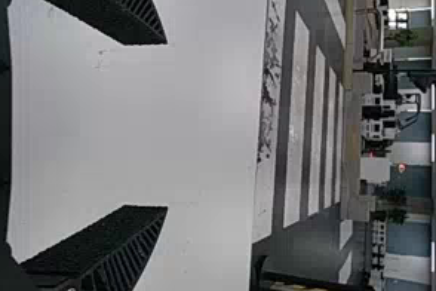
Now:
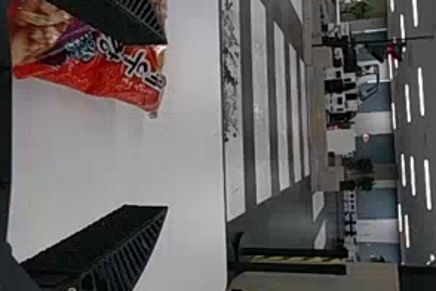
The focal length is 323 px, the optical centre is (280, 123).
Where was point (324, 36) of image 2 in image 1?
[365, 61]
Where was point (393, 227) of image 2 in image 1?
[425, 266]
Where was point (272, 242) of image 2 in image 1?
[295, 269]
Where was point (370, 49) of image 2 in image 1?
[412, 78]
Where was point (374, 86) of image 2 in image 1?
[414, 116]
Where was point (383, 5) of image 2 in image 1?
[429, 33]
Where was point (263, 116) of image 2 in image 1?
[297, 138]
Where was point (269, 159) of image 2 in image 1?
[300, 182]
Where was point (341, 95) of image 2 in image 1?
[379, 122]
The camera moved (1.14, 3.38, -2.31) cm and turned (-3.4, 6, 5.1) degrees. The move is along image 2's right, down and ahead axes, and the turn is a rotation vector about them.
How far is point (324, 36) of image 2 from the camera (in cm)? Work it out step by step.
In image 1: (365, 61)
Lens distortion: small
Corrected for the turn = (365, 61) rotated by (3.4, -6, -5.1) degrees = (324, 37)
Parallax in y = 37 - 36 = 1 px, too small to triangulate
Depth by eye: about 693.6 cm
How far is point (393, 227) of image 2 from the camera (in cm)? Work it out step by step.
In image 1: (425, 266)
Lens distortion: small
Corrected for the turn = (425, 266) rotated by (3.4, -6, -5.1) degrees = (394, 227)
Parallax in x = 394 - 393 = 1 px, too small to triangulate
Depth by eye: about 1286.7 cm
